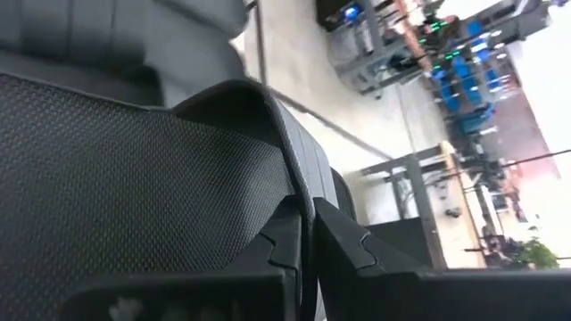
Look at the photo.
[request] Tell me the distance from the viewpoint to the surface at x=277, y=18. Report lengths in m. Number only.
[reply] 2.619
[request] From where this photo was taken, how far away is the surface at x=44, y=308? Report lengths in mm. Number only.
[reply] 91
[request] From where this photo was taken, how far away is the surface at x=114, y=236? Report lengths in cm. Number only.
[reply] 10.8
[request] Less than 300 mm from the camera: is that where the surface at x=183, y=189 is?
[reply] yes
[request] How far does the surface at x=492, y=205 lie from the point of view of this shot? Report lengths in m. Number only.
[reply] 2.489
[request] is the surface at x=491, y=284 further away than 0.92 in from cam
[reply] yes
